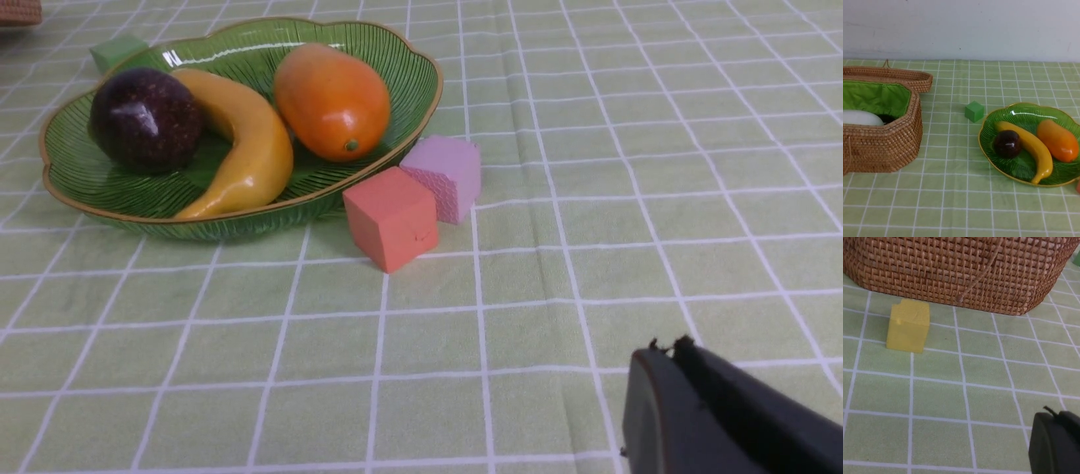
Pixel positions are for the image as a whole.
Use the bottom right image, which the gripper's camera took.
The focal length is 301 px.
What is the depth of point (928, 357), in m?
0.29
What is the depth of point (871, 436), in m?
0.21
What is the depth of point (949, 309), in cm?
35.8
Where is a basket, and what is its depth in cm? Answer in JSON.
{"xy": [954, 266], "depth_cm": 31.4}
